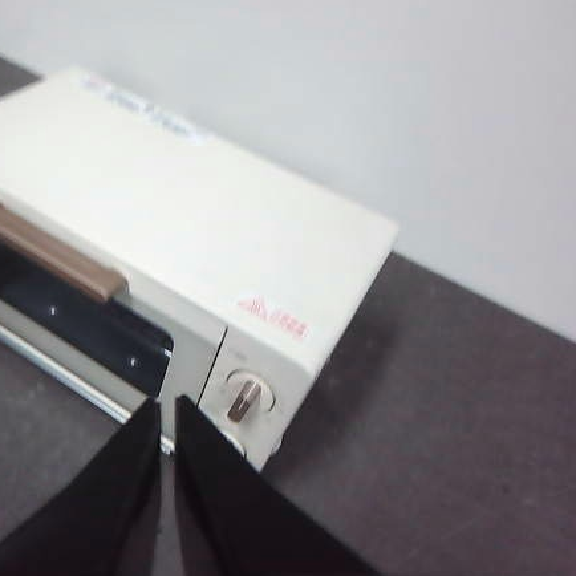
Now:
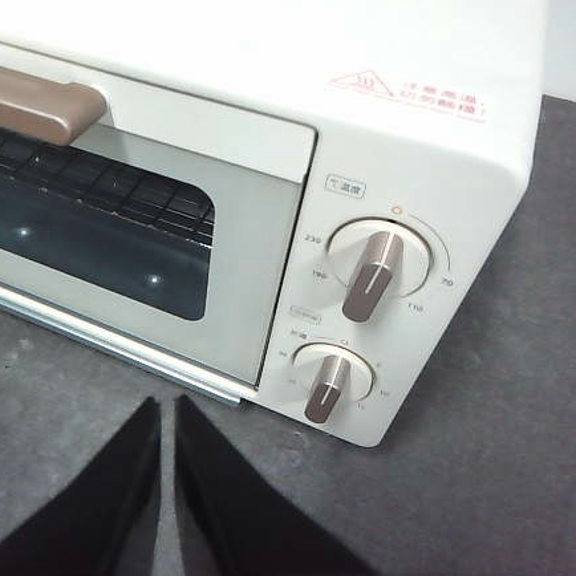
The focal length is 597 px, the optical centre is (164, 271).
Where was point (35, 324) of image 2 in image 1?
[48, 374]
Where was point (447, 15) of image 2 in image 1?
[315, 268]
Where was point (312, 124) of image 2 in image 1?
[225, 322]
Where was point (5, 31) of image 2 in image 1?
[83, 234]
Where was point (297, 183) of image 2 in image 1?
[215, 346]
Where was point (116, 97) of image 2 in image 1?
[132, 280]
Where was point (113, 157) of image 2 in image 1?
[125, 306]
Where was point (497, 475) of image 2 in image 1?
hidden
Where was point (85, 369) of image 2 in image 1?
[76, 412]
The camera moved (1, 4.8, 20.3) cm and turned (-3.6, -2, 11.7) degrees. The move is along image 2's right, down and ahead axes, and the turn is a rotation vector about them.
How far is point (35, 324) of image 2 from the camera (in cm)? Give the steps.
In image 1: (48, 374)
Lens distortion: small
Corrected for the turn = (48, 374) rotated by (3.6, 2, -11.7) degrees = (89, 354)
Shift in x = 89 - 35 = 54 px
Pixels from centre = 89 - 164 = -75 px
Depth = (focal length * move right - pixels from centre * move ahead) / shift = (597 * 1 - (-75) * 20.3) / 54 = (597 - (-1522.5)) / 54 = 2119.5 / 54 = 39.2 cm
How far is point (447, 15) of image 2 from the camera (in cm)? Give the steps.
In image 1: (315, 268)
Lens distortion: small
Corrected for the turn = (315, 268) rotated by (3.6, 2, -11.7) degrees = (330, 197)
Shift in y = 197 - 15 = 182 px
Pixels from centre = 197 - 271 = -74 px
Depth = (focal length * move down - pixels from centre * move ahead) / shift = (597 * 4.8 - (-74) * 20.3) / 182 = (2865.6 - (-1502.2)) / 182 = 4367.8 / 182 = 24.0 cm
